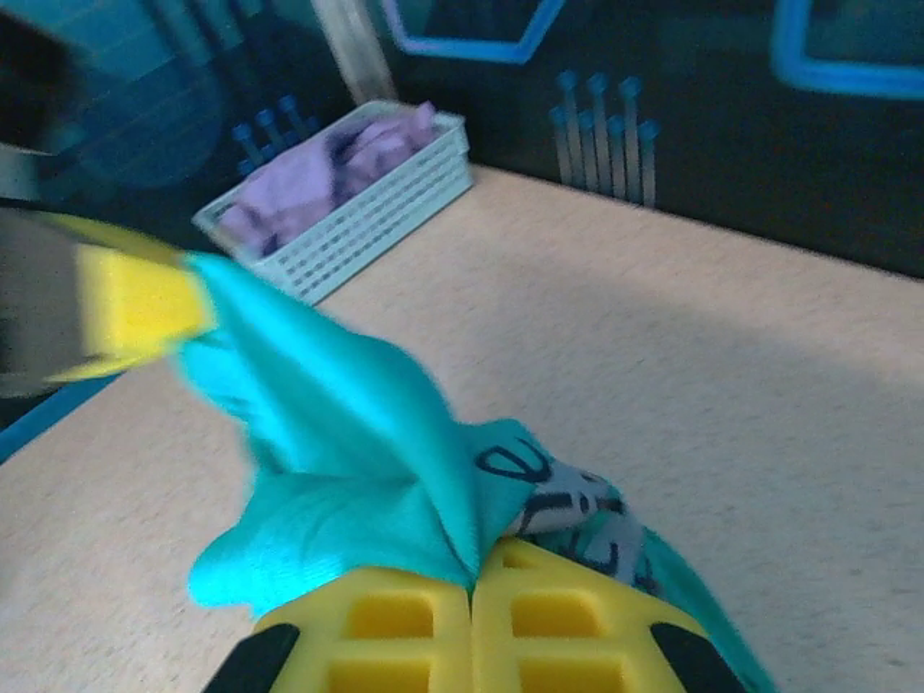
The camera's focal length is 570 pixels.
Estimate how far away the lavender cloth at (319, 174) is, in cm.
68.2
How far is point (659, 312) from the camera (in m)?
0.493
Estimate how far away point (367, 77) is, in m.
0.782
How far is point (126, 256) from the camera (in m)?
0.174
